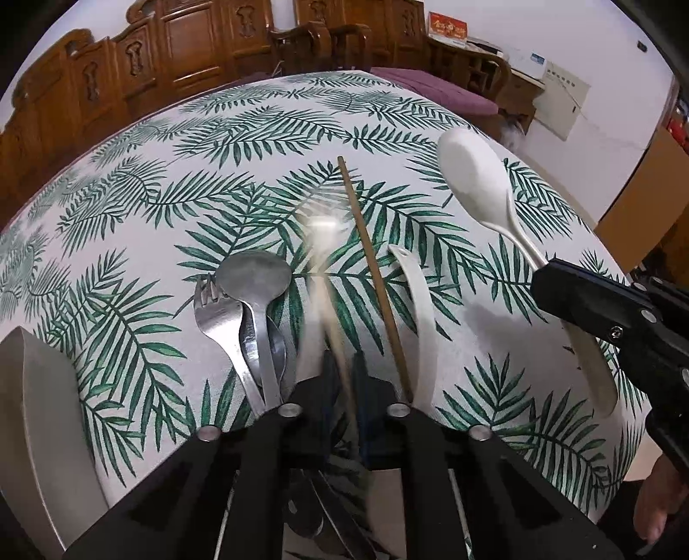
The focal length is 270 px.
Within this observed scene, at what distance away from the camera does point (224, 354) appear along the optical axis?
13.0 cm

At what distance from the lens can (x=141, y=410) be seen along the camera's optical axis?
0.107 m

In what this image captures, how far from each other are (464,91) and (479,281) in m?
1.088

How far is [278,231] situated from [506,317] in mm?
165

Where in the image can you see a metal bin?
(38, 409)

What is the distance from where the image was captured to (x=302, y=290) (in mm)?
153

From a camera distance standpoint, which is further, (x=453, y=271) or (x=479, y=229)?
(x=479, y=229)

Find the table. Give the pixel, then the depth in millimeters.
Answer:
[150,206], 191 millimeters

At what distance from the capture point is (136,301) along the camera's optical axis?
0.466 feet

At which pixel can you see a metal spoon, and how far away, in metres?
(254, 275), 0.143 metres

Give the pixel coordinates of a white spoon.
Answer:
(471, 181)

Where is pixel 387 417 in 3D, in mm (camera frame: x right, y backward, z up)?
(14, -77, -40)

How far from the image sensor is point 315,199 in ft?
0.640

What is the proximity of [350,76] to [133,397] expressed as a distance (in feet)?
2.064

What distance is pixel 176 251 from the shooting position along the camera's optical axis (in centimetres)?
16.5

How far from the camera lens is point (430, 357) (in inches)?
5.32

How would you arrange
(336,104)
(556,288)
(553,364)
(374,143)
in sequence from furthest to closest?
1. (336,104)
2. (374,143)
3. (553,364)
4. (556,288)

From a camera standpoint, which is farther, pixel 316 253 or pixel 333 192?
pixel 333 192

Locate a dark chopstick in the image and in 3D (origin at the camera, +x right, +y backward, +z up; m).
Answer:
[370,262], at (0.016, -0.166, 0.019)

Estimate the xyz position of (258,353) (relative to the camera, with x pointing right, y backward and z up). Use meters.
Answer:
(-0.042, -0.123, -0.029)

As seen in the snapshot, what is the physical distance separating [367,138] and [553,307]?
0.834ft

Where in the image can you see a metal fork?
(215, 318)

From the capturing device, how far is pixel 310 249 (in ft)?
0.556
